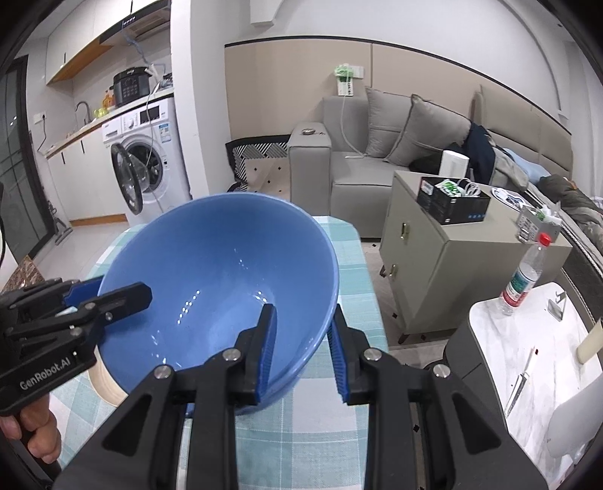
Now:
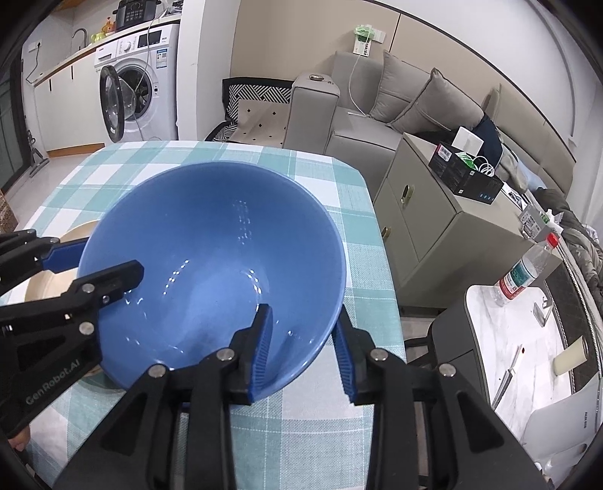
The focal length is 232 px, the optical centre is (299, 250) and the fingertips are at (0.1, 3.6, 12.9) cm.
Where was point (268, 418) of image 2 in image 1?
[282, 432]
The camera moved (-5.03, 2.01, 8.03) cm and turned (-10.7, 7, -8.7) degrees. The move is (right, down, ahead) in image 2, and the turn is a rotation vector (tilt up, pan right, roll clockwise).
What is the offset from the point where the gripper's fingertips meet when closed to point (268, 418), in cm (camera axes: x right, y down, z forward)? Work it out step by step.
Same point in image 1: (282, 432)
Lens distortion: too large to triangulate
Estimated depth ≈ 16.3 cm
Right of the camera ≈ -2.7 cm
Down from the camera ≈ 14.7 cm
Offset = (right, down, depth) − fingertips = (-2.7, 14.7, 16.3) − (0.1, 3.6, 12.9) = (-2.8, 11.1, 3.4) cm
Would the fingertips close on that exact spot? no
